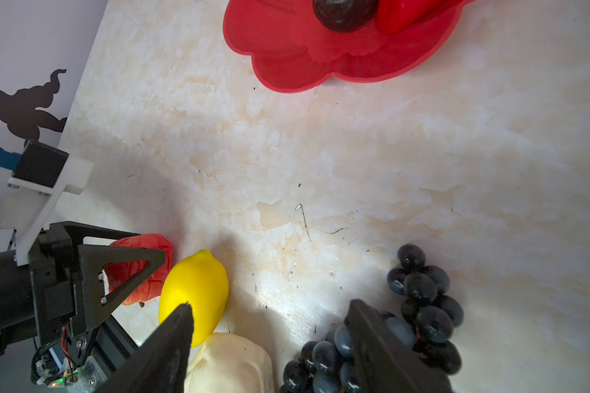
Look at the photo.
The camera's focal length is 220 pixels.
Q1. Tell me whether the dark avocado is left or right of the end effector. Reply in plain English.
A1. The dark avocado lies to the gripper's right.

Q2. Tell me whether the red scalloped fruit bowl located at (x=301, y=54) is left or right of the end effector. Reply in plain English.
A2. The red scalloped fruit bowl lies to the gripper's right.

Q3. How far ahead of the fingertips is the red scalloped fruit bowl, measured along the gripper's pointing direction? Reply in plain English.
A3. The axial distance from the jaws to the red scalloped fruit bowl is 217 mm.

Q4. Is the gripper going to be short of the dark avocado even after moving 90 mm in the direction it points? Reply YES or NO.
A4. YES

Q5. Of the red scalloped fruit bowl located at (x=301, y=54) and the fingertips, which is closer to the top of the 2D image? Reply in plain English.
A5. The red scalloped fruit bowl located at (x=301, y=54) is nearer the top of the 2D image than the fingertips.

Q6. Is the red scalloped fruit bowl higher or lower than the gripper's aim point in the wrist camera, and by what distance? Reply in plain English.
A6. Seen from the wrist camera, the red scalloped fruit bowl sits off the gripper axis vertically, at 104 mm up.

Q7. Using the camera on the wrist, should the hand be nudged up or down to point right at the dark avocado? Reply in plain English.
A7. In the camera picture, the vertical way to aim at the dark avocado is up.

